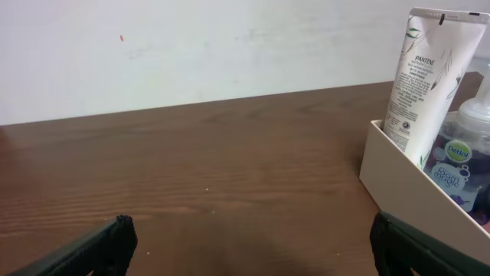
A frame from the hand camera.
### How far is the Pantene tube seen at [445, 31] displaced sideways from the gripper fingers in centimeters? A rough figure will do. Tell me briefly.
I'd say 16 centimetres right.

### Where does the Pantene tube lie vertically with respect to the gripper's line of approach, according to the wrist camera in centimeters? A rough figure will do. Tell me briefly.
It's 6 centimetres up.

### Along the line the hand is pointing, how far ahead of the fingertips does the Pantene tube lie in centimeters? A rough figure will do. Tell me briefly.
15 centimetres.

